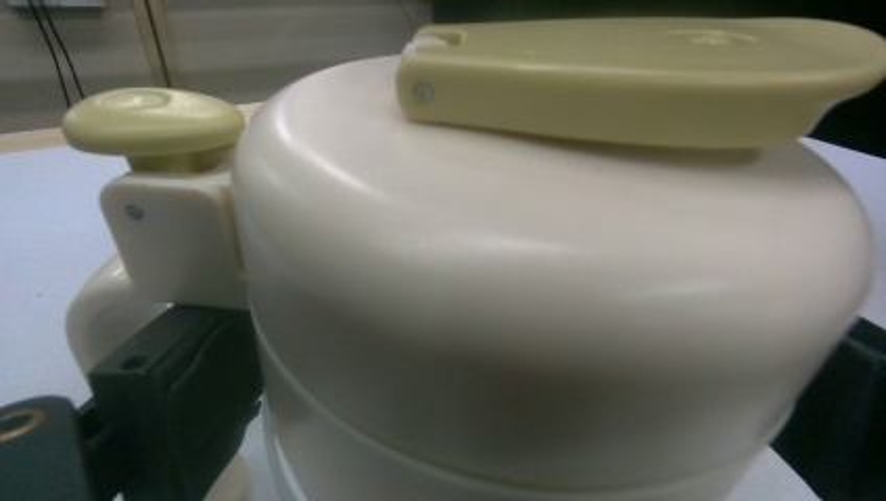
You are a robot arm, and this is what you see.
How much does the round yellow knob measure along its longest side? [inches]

0.8

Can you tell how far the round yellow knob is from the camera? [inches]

2.1

